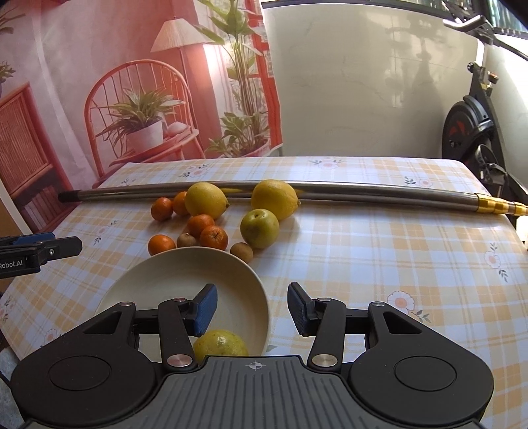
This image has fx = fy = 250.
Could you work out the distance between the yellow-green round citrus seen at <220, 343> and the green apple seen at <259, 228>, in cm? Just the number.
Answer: 14.3
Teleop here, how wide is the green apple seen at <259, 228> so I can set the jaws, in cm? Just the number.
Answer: 4.6
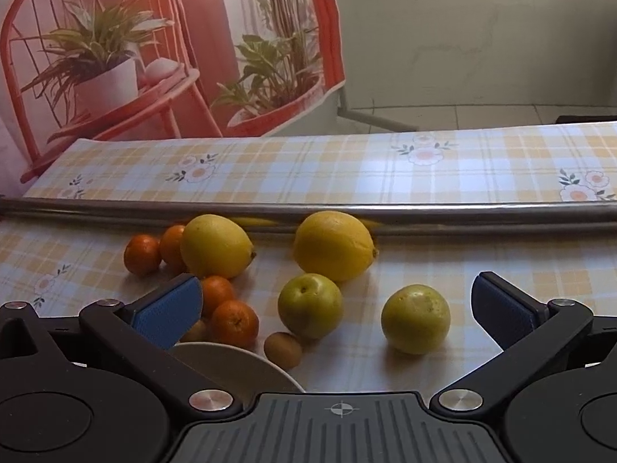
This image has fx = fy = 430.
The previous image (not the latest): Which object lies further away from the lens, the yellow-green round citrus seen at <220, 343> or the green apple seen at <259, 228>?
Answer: green apple
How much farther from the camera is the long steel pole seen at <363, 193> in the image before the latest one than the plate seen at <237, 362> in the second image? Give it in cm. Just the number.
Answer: 6.1
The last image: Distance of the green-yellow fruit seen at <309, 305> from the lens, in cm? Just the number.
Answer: 27.6
